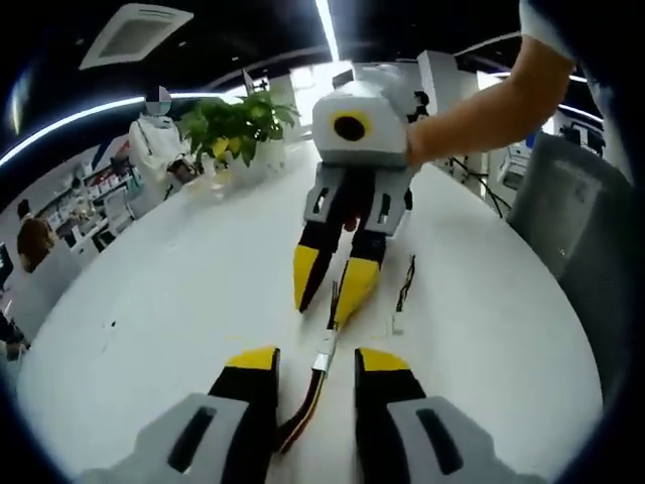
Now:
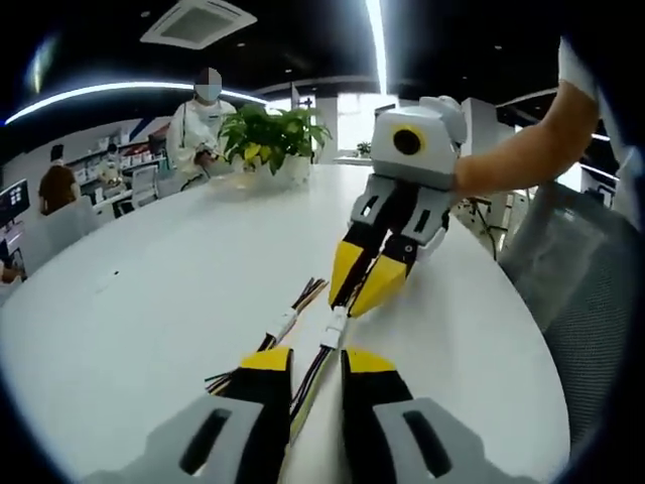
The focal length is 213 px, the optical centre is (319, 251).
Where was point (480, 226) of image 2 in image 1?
[460, 176]
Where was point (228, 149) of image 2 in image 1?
[194, 151]
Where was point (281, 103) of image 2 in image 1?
[236, 91]
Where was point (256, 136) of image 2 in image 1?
[221, 130]
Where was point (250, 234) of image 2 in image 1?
[243, 238]
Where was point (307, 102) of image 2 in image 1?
[262, 84]
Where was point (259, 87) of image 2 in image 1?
[210, 81]
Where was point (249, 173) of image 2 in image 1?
[222, 171]
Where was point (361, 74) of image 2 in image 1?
[310, 46]
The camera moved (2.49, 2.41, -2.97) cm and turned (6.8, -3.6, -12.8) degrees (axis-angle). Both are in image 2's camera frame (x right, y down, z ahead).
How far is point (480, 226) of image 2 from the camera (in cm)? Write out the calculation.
Match in image 1: (460, 176)
Lens distortion: too large to triangulate
Estimated depth ≈ 272.4 cm
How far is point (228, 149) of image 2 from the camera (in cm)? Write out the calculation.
Match in image 1: (194, 151)
Lens distortion: too large to triangulate
Estimated depth ≈ 63.4 cm
